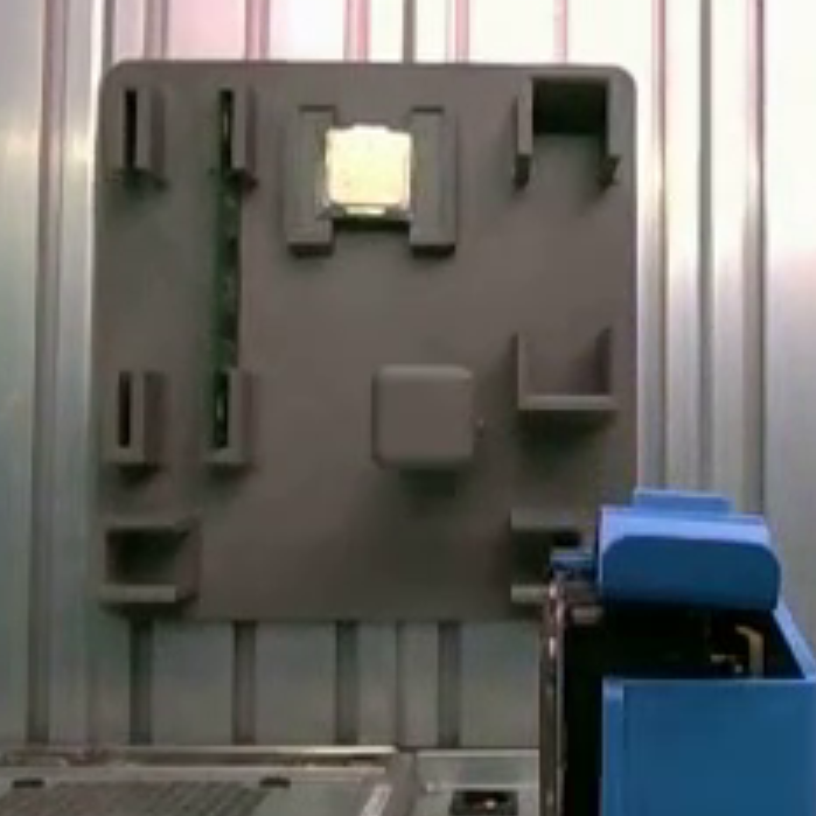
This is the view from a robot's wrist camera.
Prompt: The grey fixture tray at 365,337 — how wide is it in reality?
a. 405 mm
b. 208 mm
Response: b

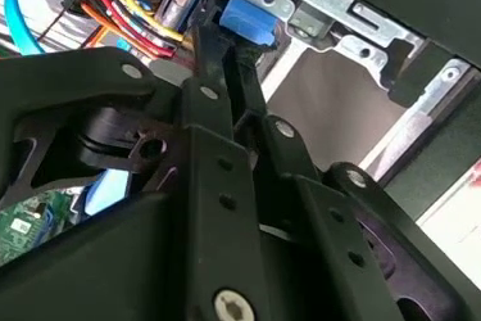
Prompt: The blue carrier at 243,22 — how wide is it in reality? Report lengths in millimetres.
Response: 11 mm

